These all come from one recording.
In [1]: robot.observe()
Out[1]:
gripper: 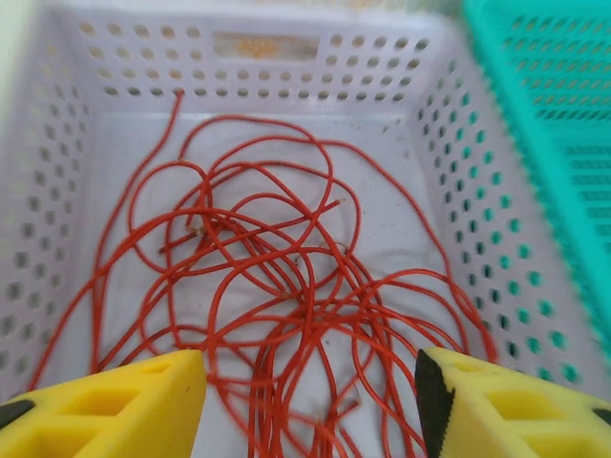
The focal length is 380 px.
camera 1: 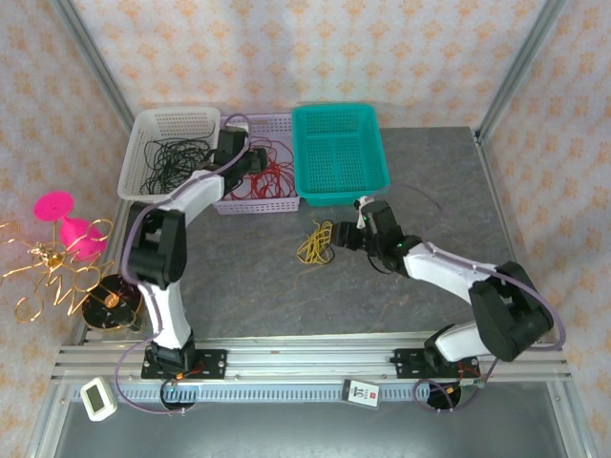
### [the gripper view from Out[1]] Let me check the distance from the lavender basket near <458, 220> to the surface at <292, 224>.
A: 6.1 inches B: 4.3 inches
B

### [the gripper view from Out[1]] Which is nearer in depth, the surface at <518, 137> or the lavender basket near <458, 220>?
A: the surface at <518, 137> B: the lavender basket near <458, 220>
A

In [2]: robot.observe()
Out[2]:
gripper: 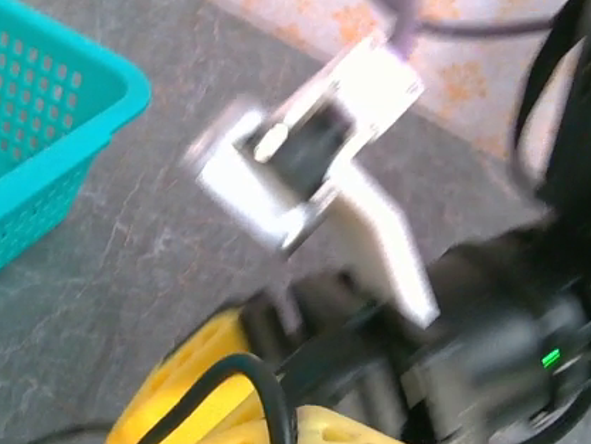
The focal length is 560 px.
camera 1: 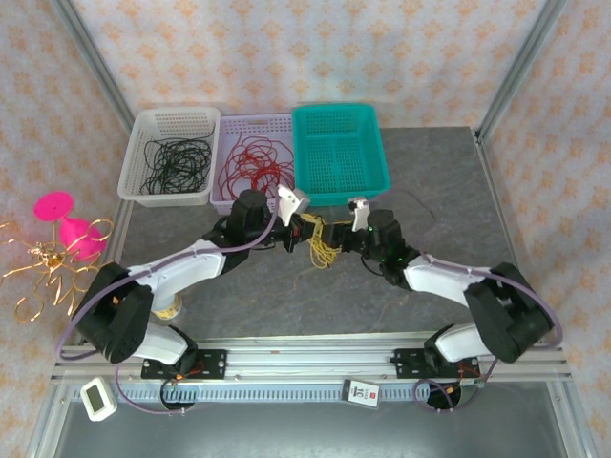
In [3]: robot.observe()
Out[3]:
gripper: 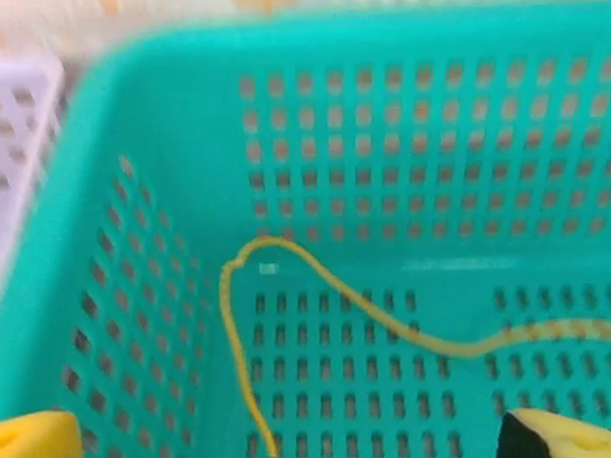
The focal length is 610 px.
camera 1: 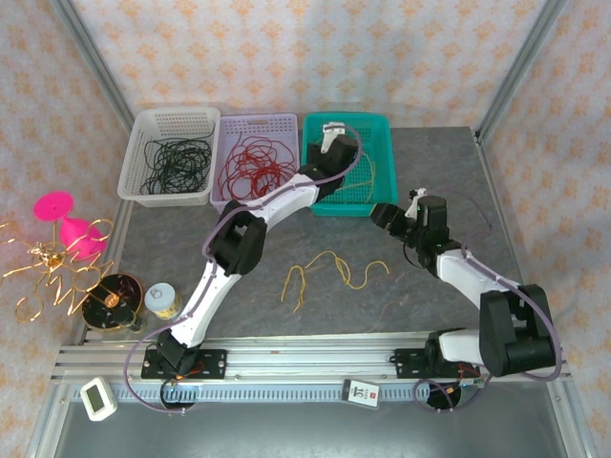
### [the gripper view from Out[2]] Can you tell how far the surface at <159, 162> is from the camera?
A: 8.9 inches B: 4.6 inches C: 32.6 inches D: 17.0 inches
D

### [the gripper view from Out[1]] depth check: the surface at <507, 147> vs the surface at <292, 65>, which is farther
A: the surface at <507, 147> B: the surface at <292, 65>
B

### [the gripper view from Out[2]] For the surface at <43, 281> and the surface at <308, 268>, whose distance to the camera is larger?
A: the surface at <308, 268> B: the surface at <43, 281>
A

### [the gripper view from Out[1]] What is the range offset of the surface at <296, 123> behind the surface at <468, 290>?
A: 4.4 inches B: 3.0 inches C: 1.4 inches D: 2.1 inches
D

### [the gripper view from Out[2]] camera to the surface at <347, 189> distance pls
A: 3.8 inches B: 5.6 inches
B

